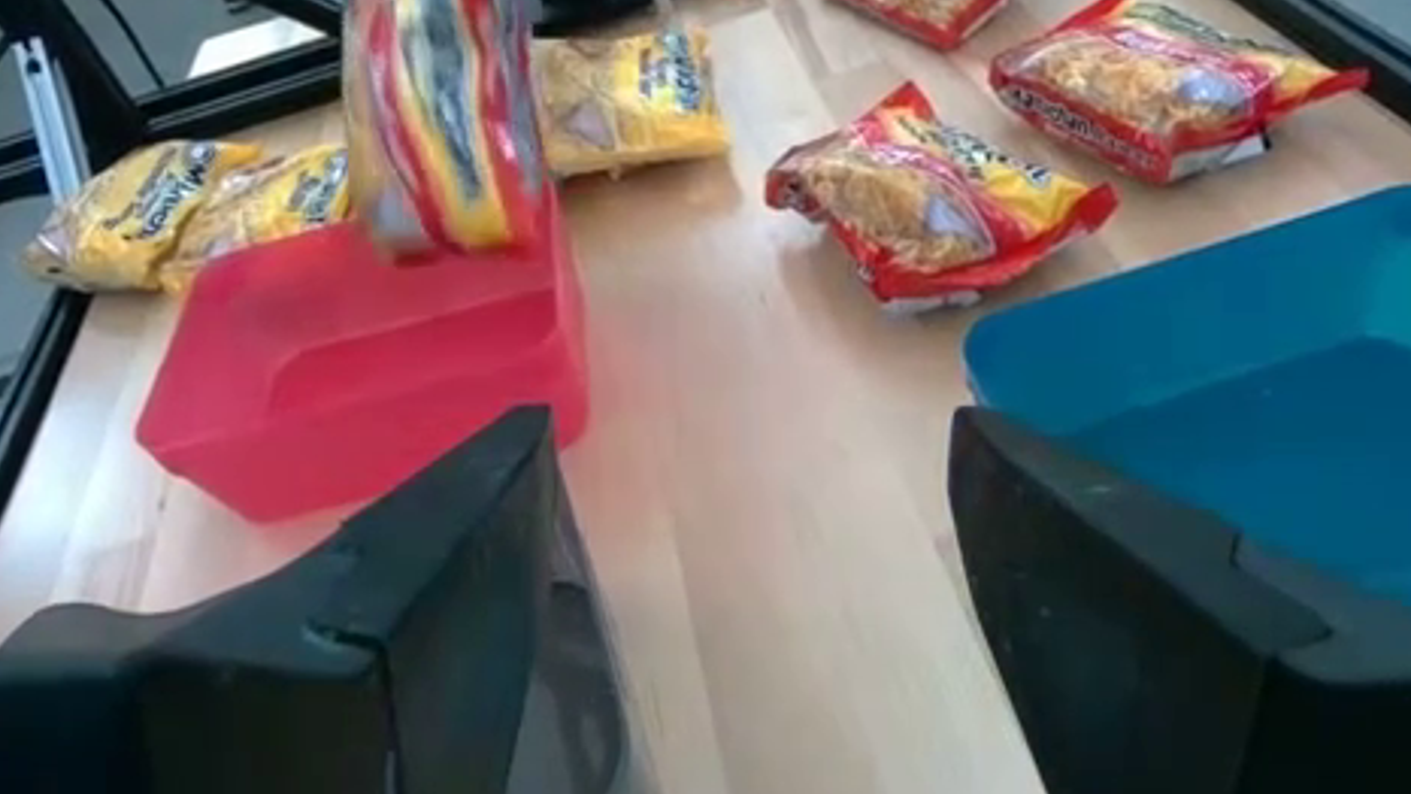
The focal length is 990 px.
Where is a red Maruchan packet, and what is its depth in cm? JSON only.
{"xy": [946, 216], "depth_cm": 41.1}
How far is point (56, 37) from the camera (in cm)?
66.1
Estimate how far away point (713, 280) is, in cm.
49.3
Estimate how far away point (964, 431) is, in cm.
10.4
